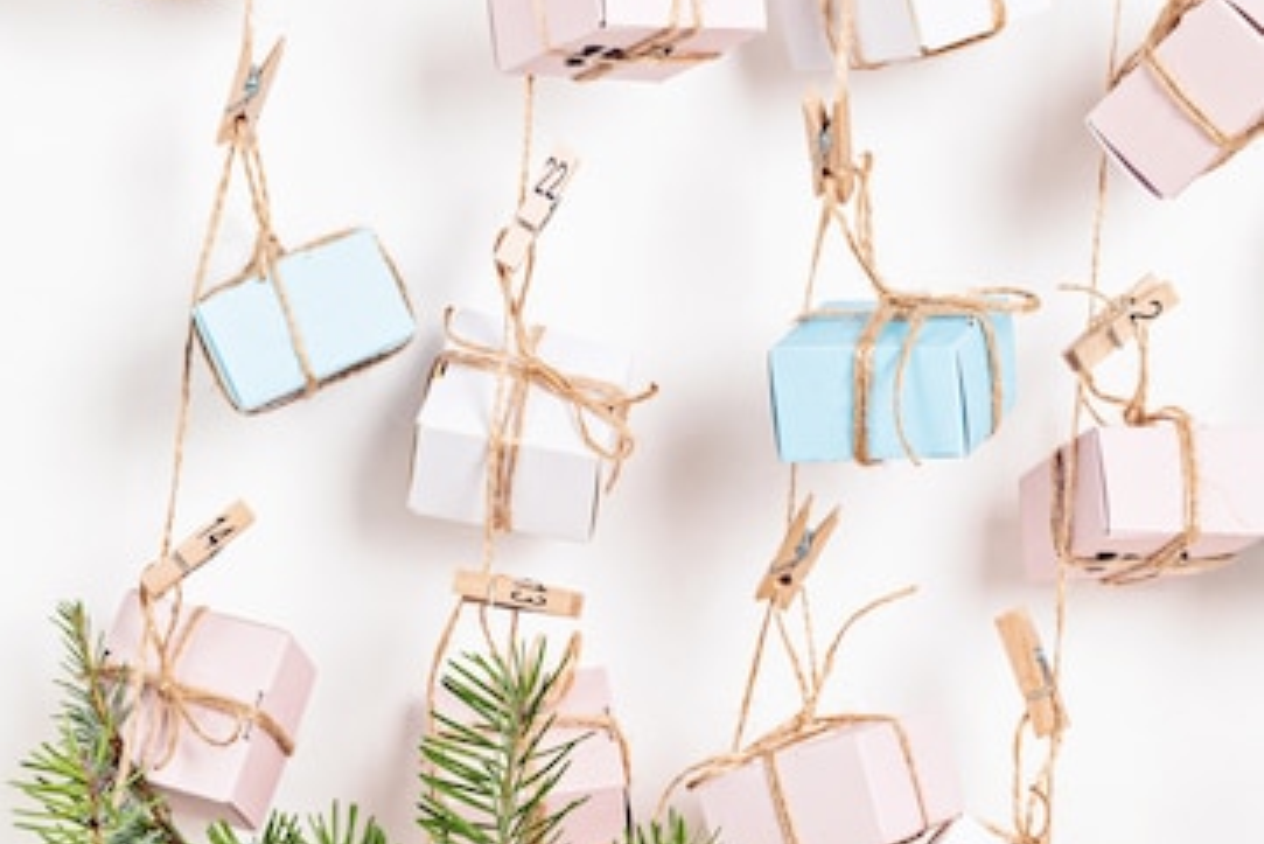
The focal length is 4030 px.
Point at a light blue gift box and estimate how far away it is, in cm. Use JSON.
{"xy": [926, 383], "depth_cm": 125.9}
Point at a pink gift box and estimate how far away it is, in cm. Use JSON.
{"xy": [831, 793], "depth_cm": 127.8}
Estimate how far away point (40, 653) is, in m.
1.348
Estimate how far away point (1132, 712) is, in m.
1.357
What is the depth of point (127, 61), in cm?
132.0
